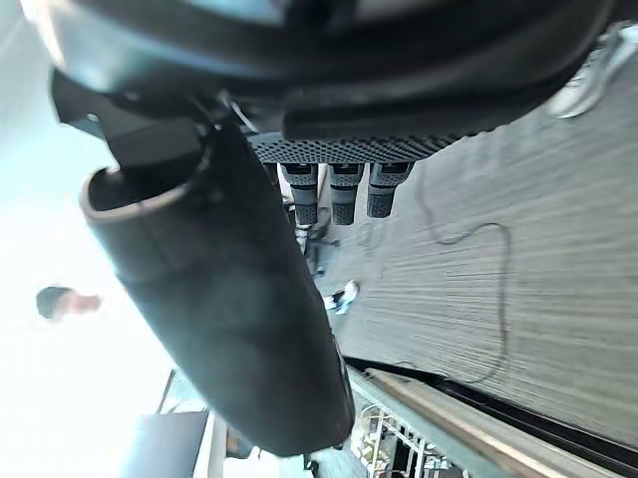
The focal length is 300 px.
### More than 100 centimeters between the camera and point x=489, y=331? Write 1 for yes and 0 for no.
0

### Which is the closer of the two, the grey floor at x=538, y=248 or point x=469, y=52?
Point x=469, y=52.

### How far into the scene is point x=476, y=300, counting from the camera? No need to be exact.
~92 centimeters.

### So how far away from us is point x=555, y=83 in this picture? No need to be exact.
~5 centimeters.

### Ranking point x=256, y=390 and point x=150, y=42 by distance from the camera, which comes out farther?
Point x=256, y=390.

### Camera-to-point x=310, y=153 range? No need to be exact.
~7 centimeters.

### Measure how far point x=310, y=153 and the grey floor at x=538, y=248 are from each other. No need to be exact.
~90 centimeters.

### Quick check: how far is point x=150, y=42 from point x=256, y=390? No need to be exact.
~7 centimeters.

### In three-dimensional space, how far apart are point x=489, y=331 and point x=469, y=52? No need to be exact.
~95 centimeters.

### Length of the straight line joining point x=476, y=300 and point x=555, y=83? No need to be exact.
~98 centimeters.

